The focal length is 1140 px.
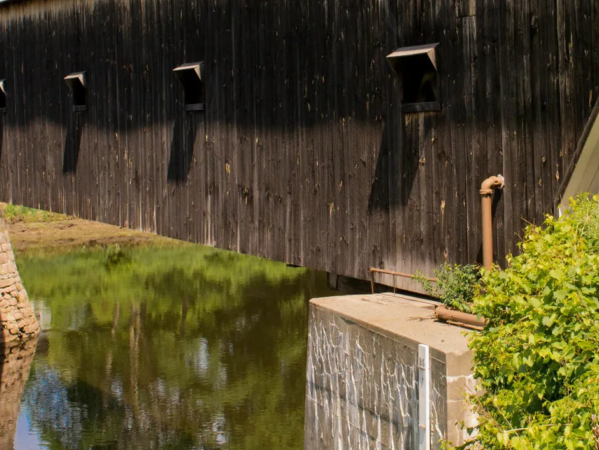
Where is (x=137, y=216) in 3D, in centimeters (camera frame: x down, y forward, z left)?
(-10, 1161, 161)

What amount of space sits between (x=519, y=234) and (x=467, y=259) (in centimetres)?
49

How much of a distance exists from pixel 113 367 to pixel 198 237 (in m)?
13.3

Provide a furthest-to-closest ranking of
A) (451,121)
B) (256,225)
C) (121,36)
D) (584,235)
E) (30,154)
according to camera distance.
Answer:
(30,154)
(121,36)
(256,225)
(451,121)
(584,235)

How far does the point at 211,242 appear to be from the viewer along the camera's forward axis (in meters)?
10.5

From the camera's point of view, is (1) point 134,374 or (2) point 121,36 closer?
(2) point 121,36

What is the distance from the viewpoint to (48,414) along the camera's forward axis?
67.8ft

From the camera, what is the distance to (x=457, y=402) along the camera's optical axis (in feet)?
19.5

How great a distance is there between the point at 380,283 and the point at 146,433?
11.7 meters

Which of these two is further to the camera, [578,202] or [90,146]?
[90,146]

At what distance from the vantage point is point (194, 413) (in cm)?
2013

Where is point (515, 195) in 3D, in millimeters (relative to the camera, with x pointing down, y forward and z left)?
(-182, 6944, -1328)

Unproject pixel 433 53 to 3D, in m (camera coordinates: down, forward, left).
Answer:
(-1.14, 7.51, -0.89)

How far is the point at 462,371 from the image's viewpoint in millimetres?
5943

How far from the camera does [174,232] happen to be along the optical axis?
1100 centimetres

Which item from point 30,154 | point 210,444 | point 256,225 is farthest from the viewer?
point 210,444

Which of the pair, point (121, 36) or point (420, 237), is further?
point (121, 36)

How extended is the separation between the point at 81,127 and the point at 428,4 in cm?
619

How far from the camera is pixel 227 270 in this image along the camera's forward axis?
33634mm

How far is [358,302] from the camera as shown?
759 cm

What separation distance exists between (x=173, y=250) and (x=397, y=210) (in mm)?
29916

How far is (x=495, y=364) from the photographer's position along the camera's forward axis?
5265mm

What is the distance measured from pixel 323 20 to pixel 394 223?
1.75 m
